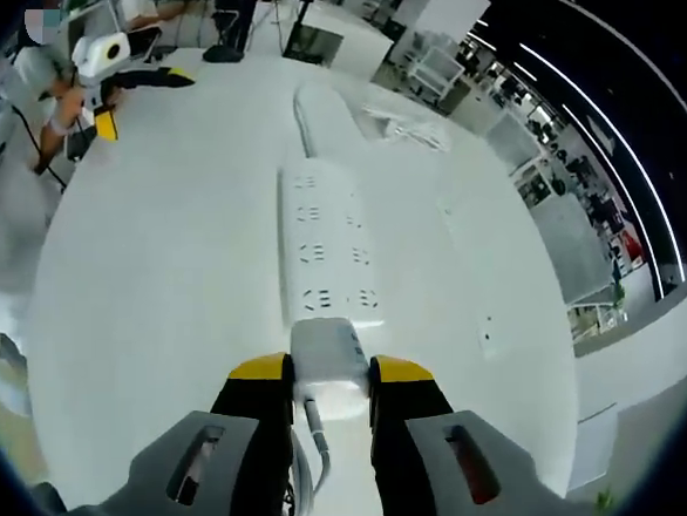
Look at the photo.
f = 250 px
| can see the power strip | yes |
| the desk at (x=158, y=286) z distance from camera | 18 centimeters |
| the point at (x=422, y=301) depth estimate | 31 centimeters |
